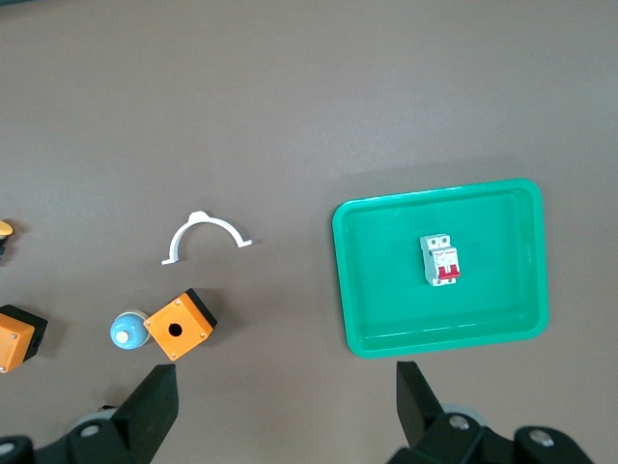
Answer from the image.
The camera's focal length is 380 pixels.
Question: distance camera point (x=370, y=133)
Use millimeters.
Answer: 600 millimeters.

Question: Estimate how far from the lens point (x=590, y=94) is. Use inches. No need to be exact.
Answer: 23 inches.

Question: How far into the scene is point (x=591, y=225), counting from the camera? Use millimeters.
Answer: 612 millimeters.

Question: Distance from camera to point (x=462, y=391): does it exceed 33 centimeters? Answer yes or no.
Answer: Yes.

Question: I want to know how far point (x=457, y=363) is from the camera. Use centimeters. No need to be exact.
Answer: 64 centimeters.

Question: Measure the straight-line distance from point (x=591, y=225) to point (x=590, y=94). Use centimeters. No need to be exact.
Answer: 21 centimeters.

